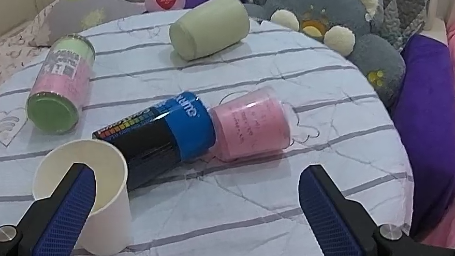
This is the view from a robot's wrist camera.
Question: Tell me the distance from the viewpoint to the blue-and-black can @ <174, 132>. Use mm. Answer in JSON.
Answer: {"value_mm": 283}

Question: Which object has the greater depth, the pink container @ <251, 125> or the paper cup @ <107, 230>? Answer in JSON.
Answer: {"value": "pink container"}

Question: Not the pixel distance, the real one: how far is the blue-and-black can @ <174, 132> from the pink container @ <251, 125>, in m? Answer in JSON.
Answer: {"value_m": 0.071}

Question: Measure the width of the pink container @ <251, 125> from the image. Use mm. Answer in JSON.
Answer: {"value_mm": 68}

